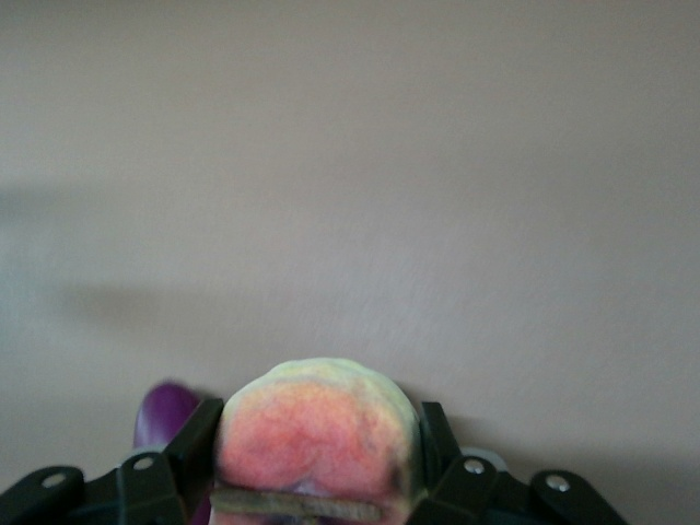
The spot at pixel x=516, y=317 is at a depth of 19 cm.
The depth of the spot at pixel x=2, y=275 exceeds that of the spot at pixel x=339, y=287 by 7 cm.
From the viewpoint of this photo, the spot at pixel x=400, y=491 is 12 cm away.
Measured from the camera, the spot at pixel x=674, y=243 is 18 cm away.
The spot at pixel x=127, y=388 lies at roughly 23 cm from the camera.
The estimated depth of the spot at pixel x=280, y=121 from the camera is 25 cm.
